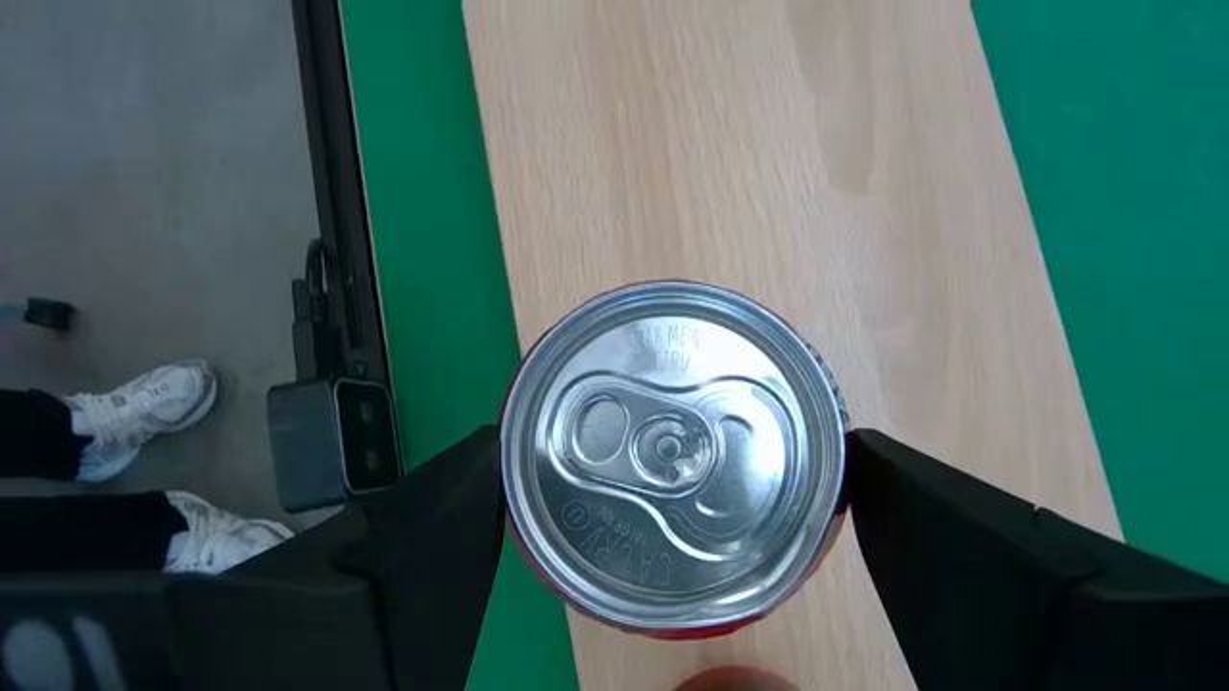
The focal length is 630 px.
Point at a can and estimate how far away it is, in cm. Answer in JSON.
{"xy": [676, 421], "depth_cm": 10.0}
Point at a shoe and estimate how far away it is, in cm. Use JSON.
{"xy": [160, 404], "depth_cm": 94.5}
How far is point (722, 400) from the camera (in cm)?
10.0
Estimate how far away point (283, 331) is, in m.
1.04
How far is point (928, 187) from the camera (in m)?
0.23
